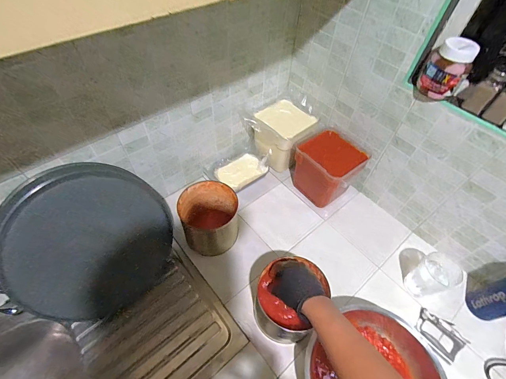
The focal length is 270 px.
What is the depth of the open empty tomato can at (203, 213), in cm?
76.6
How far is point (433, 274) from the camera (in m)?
0.65
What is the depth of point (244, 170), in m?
0.89
